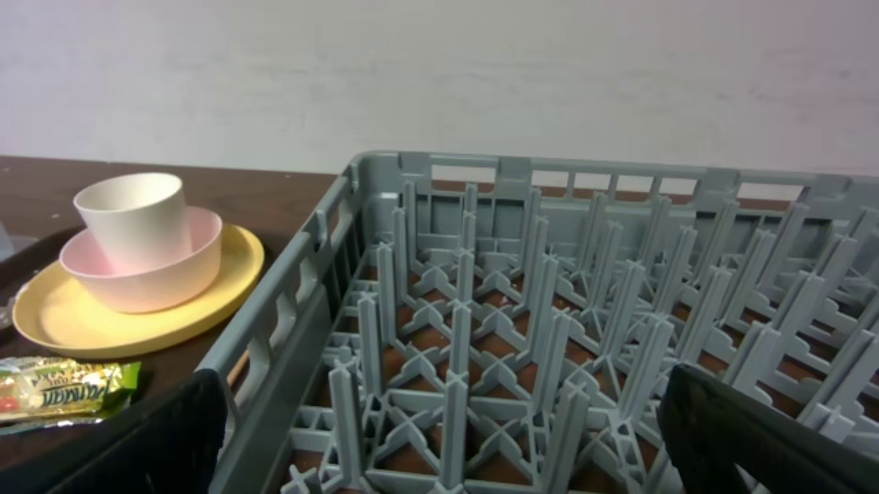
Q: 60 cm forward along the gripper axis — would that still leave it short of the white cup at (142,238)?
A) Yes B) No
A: B) No
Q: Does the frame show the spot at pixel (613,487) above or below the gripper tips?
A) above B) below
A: B) below
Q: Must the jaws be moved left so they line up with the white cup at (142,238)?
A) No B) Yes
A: B) Yes
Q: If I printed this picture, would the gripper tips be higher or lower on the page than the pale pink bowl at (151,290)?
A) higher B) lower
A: B) lower
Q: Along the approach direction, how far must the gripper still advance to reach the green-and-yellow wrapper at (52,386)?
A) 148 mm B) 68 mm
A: A) 148 mm
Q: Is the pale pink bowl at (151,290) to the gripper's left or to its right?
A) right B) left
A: B) left
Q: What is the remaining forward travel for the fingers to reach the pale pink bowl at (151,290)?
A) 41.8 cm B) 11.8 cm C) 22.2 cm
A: C) 22.2 cm
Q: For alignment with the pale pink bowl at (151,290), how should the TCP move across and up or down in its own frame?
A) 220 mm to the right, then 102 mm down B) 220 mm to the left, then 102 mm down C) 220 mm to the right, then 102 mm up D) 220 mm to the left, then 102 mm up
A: B) 220 mm to the left, then 102 mm down
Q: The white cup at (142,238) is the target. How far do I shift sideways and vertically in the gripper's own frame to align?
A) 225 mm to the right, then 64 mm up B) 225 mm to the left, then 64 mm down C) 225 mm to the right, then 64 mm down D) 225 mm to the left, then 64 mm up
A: B) 225 mm to the left, then 64 mm down
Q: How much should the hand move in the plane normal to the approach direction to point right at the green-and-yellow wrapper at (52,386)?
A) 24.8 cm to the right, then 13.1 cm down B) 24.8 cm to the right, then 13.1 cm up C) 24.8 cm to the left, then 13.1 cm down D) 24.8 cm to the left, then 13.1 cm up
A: C) 24.8 cm to the left, then 13.1 cm down
